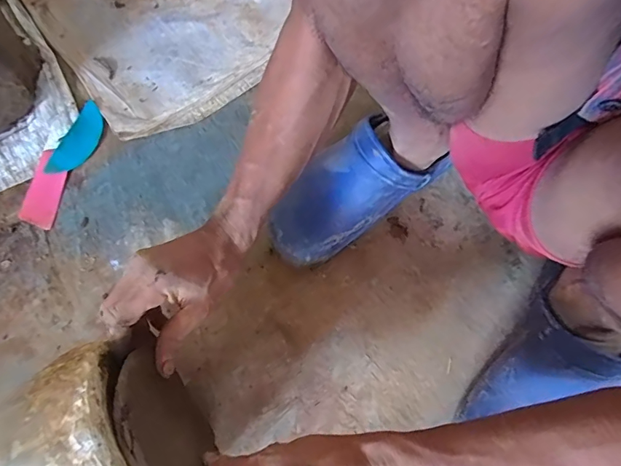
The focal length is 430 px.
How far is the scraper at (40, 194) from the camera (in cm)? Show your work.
Endpoints: (53, 150), (25, 222)
Actual size ≈ 9.9 cm
Size in pixels = √((53 - 25)² + (222 - 150)²) = 77 px
Depth = focal length × actual size / size in pixels = 430 × 9.9 / 77 = 55.3 cm
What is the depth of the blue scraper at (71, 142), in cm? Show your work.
Endpoints: (95, 103), (46, 173)
Actual size ≈ 11.3 cm
Size in pixels = √((95 - 46)² + (173 - 103)²) = 85 px
Depth = focal length × actual size / size in pixels = 430 × 11.3 / 85 = 57.2 cm
